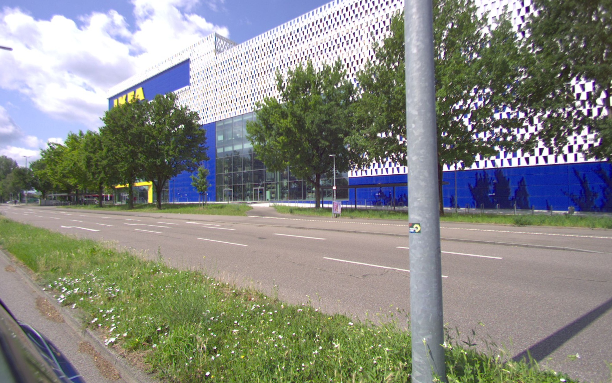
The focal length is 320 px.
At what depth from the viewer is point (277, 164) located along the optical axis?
33.2m

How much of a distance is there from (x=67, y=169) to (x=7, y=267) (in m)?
53.5

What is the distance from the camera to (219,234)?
14.3 meters

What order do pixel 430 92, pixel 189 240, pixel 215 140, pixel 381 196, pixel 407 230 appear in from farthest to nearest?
pixel 215 140 → pixel 381 196 → pixel 407 230 → pixel 189 240 → pixel 430 92

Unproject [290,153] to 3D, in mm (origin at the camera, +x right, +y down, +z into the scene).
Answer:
(-1397, -3372, 29423)

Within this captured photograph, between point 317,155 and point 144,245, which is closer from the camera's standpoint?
point 144,245

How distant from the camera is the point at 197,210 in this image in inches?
1392

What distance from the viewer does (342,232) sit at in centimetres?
1625

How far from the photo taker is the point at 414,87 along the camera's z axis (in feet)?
6.54

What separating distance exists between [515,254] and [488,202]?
89.6 ft

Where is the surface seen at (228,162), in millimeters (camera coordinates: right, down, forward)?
(-18682, -6690, 76252)

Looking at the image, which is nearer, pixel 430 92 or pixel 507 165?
pixel 430 92

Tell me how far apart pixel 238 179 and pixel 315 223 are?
201 ft

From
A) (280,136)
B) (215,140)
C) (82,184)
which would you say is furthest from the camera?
(215,140)

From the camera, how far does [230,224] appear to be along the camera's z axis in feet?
73.6

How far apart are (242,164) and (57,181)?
118 feet

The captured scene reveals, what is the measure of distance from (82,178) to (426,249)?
5855 centimetres

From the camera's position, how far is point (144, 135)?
37.6 m

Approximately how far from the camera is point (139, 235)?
527 inches

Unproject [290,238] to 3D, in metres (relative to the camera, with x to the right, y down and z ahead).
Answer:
(-0.61, 1.83, 12.75)

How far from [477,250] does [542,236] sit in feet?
16.1

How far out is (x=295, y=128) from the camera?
25.5 m

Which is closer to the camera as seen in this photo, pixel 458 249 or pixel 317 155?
pixel 458 249
